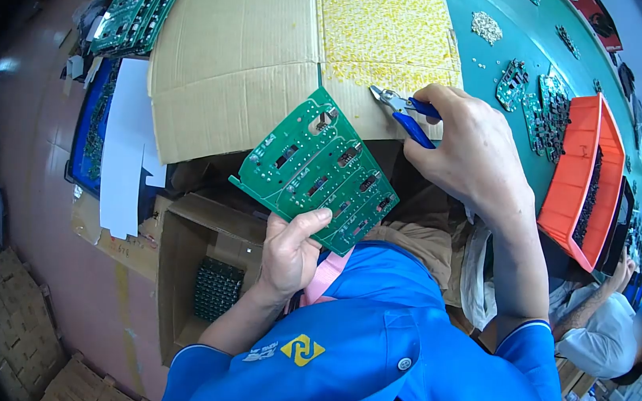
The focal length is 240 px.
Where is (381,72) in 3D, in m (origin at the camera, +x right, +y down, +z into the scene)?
(0.063, -0.143, 0.236)

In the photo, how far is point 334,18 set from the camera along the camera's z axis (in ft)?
0.73

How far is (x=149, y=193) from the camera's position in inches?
22.96

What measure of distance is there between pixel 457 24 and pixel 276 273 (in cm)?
38.1

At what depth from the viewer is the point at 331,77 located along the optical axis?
0.777ft

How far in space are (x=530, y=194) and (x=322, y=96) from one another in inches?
7.67

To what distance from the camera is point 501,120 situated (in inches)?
5.89

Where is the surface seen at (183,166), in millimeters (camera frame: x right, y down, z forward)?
(-400, -104, 626)

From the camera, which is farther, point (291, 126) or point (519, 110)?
point (519, 110)

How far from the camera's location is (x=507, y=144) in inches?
5.71

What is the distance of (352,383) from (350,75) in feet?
0.91

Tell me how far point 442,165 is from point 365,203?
122 millimetres

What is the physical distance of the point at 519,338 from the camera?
172 millimetres

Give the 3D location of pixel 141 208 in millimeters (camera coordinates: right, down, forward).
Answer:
(-508, 9, 553)

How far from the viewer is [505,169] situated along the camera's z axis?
0.465ft

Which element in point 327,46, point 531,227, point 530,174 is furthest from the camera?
point 530,174

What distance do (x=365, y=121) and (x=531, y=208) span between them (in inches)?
7.29

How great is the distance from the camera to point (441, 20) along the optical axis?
0.22 meters

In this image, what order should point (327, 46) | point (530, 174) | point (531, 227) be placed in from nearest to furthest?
point (531, 227), point (327, 46), point (530, 174)

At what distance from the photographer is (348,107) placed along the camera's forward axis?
0.802 ft

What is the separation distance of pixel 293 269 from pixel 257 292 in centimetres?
6.1
